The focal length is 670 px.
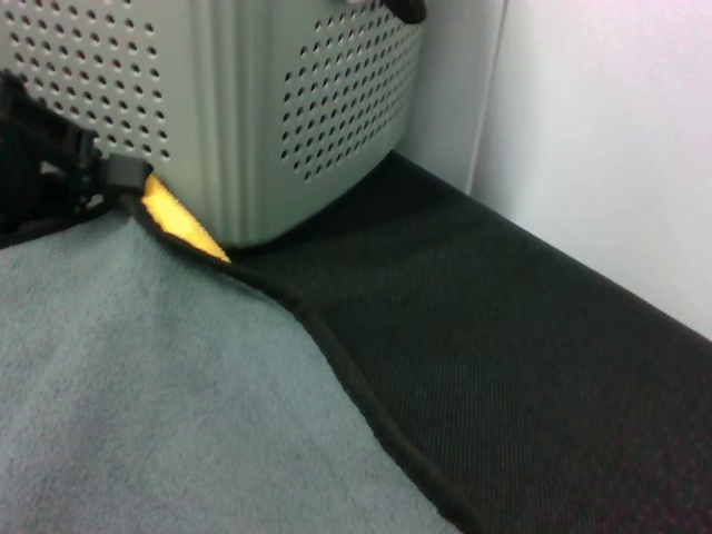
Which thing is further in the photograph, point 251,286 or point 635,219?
point 635,219

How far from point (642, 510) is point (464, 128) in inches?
12.17

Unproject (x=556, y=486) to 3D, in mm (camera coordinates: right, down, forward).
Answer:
(73, 82, 257)

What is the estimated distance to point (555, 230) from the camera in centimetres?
46.4

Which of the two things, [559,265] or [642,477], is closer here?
[642,477]

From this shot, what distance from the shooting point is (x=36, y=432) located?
0.796 feet

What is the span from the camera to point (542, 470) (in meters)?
0.26

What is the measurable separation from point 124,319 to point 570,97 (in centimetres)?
29.5

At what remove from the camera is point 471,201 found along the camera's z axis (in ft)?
1.45

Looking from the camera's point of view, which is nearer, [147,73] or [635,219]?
[147,73]

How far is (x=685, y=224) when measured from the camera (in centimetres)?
39.0

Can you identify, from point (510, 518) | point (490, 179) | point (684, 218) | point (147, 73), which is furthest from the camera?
point (490, 179)

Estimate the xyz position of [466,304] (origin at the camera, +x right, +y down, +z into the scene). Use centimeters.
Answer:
(5.3, 1.8, 34.7)

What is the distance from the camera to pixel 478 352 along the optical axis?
1.039 feet

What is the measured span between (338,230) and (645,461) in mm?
202

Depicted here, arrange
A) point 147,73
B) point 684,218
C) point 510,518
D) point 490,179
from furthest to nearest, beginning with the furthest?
1. point 490,179
2. point 684,218
3. point 147,73
4. point 510,518

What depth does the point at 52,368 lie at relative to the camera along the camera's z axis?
10.59 inches

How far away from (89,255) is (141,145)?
0.06 metres

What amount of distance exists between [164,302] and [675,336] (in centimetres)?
25.4

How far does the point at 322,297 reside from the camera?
0.34 meters

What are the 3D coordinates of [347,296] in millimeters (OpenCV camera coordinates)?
(-8, 14, 341)

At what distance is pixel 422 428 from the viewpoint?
0.27 meters

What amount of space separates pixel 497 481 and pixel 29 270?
0.23 metres
